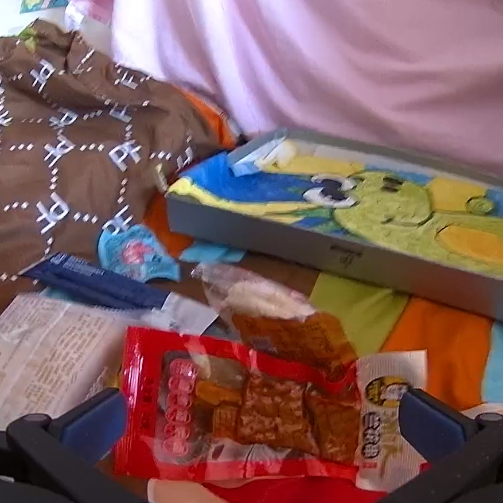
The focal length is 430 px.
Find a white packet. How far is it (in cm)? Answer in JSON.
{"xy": [46, 350], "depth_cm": 22.2}
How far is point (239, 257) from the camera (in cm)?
36.2
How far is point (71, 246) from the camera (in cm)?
36.2
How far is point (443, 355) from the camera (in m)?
0.27
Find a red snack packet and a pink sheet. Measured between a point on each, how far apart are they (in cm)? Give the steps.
Red snack packet: pixel (215, 410), depth ≈ 21.8 cm
Pink sheet: pixel (374, 16), depth ≈ 46.8 cm
Gap across the image ≈ 46.1 cm
Depth gap = 46.8 − 21.8 = 25.0 cm
Straight-line distance = √(gap across the image² + depth gap²) = √(46.1² + 25.0²) = 52.4 cm
